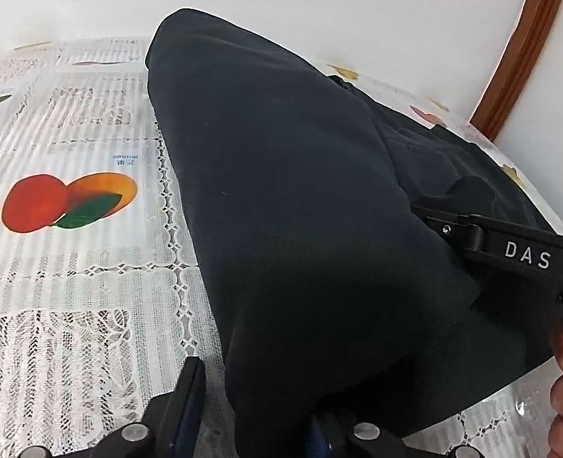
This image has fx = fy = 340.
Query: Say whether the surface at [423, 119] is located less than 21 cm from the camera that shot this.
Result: No.
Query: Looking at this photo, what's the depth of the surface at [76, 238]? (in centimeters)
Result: 15.1 cm.
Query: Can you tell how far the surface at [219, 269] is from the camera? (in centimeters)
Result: 9.8 cm.
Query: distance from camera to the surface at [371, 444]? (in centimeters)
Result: 6.8 cm.
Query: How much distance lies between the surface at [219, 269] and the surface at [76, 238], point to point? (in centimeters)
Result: 10.0 cm.
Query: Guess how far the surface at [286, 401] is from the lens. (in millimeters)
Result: 88 mm.
